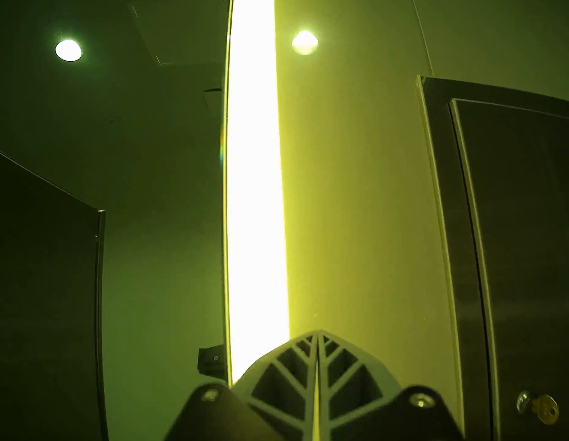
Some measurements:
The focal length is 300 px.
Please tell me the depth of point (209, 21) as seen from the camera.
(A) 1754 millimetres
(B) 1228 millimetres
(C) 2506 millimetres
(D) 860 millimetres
(A)
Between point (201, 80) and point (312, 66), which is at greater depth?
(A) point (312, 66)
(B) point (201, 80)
(B)
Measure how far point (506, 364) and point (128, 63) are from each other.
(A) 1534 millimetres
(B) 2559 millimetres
(B)
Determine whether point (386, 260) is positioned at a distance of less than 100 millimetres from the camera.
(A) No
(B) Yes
(A)
